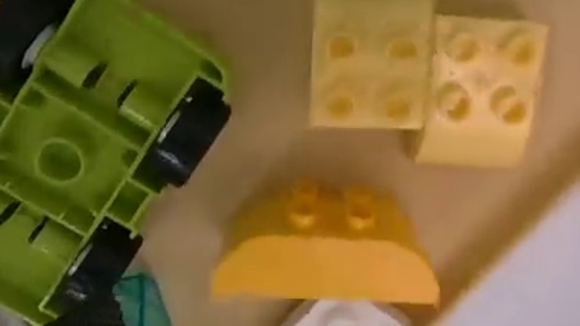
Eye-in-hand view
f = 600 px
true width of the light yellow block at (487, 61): 3 centimeters.
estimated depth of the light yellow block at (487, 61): 18 centimeters.
